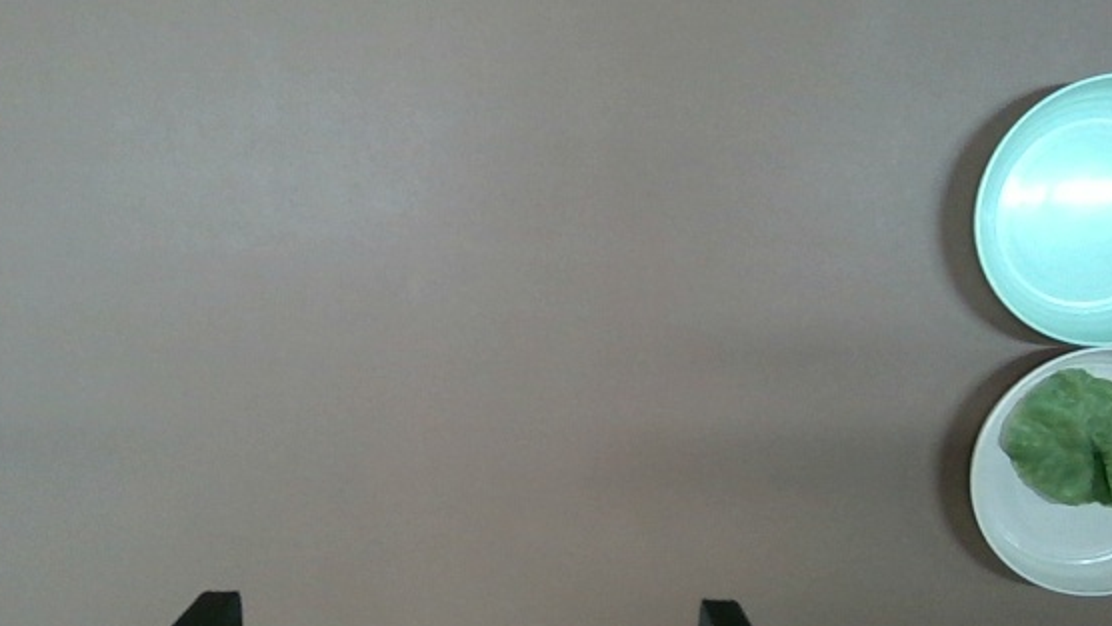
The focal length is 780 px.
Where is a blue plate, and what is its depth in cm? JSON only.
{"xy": [1067, 187], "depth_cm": 58.0}
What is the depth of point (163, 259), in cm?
61.6
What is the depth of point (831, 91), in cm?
58.4
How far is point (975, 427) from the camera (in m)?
0.614
